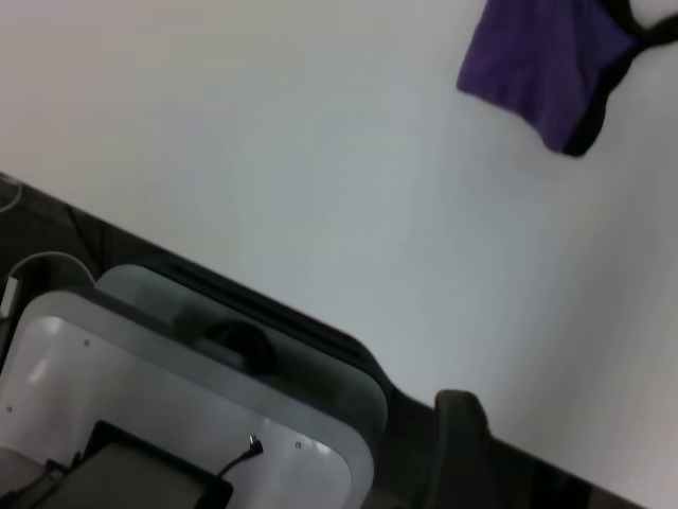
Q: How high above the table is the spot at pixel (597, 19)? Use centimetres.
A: 2.1 centimeters.
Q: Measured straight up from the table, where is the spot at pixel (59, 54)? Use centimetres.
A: 0.0 centimeters.
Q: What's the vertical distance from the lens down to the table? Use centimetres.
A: 45.0 centimeters.
